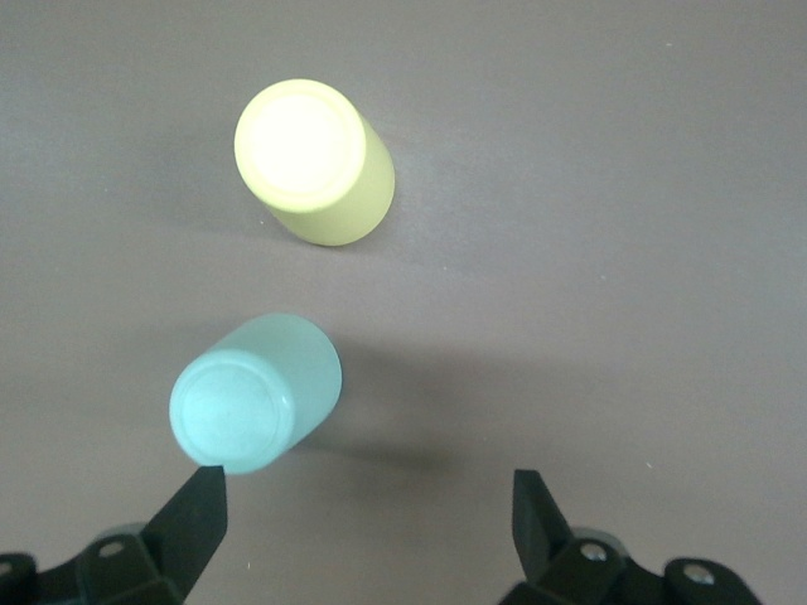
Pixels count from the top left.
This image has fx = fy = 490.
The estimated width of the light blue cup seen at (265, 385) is 57 millimetres.
